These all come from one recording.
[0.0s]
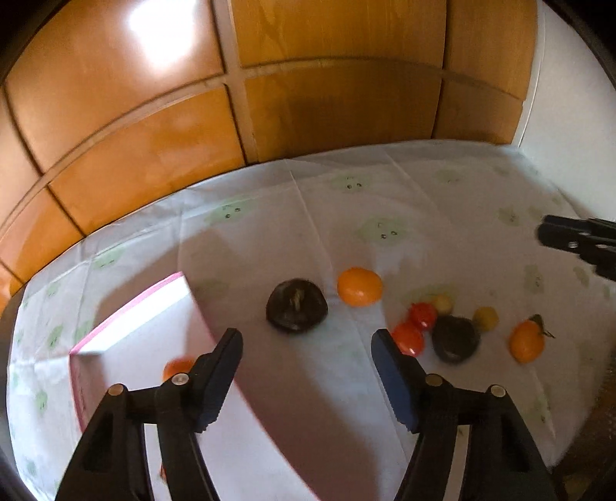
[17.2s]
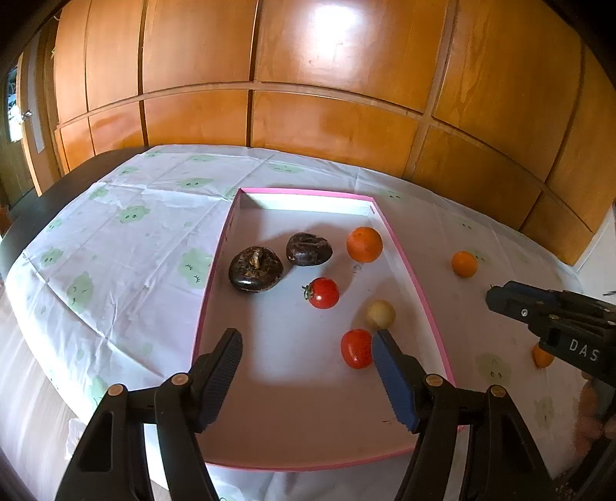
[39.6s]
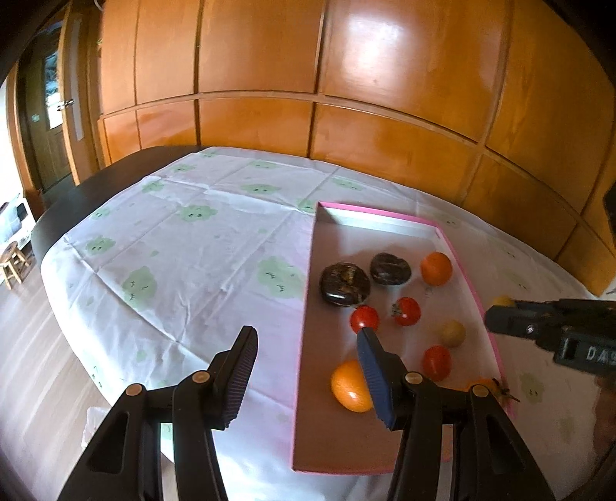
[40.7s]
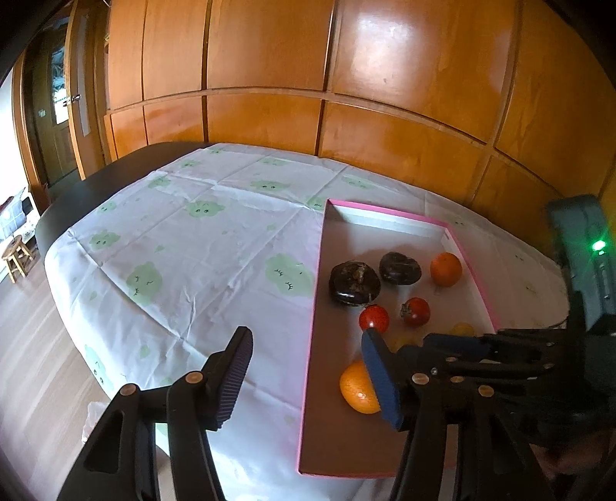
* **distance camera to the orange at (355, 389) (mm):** 134
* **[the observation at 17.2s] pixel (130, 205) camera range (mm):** 296
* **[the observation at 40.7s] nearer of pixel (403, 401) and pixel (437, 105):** pixel (403, 401)
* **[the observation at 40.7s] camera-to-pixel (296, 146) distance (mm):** 535
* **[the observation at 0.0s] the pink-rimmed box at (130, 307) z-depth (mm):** 181
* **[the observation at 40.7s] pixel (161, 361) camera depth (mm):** 156
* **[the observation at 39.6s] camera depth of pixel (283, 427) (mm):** 140
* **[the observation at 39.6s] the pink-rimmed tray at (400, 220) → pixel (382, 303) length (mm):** 143
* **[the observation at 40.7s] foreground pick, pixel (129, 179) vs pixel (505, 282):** pixel (505, 282)
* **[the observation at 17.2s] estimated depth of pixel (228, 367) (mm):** 91
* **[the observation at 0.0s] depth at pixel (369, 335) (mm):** 188
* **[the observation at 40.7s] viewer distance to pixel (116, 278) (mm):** 209
